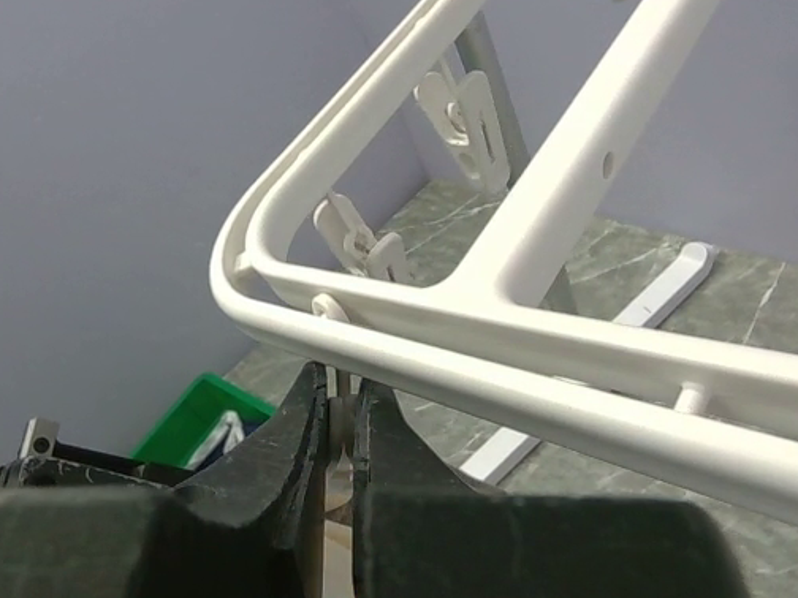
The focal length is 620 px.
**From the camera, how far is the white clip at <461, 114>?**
~0.197m

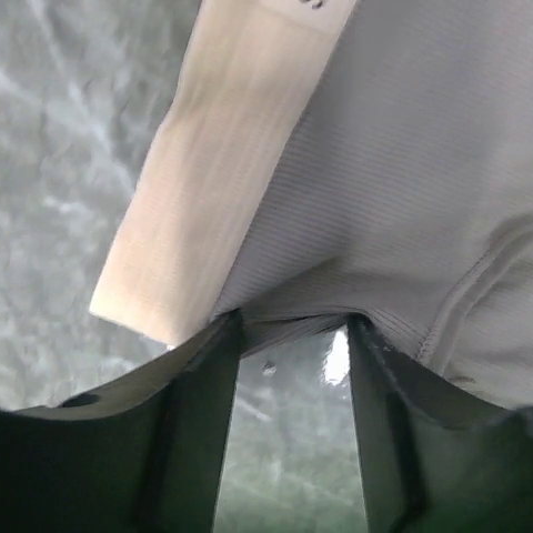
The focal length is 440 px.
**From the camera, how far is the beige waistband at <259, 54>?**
~0.118m

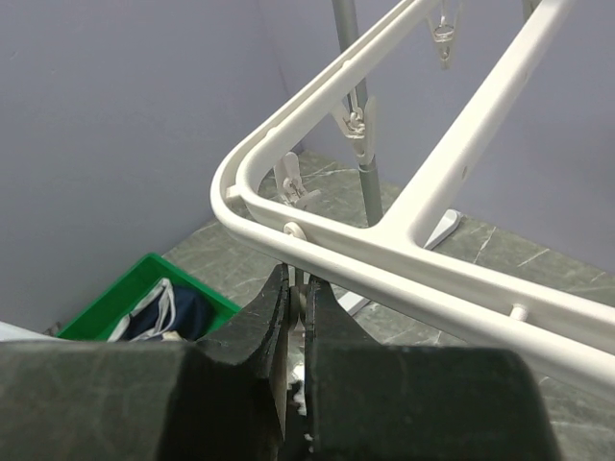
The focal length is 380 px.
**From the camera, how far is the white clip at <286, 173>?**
~0.182m

